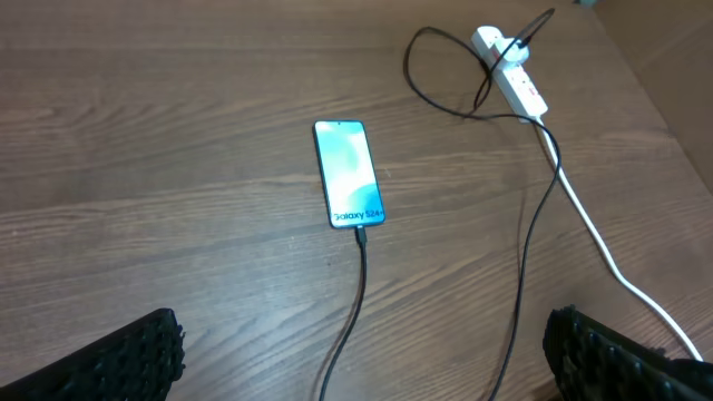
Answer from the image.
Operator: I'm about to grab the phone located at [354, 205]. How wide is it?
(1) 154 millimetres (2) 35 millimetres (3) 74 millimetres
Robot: 3
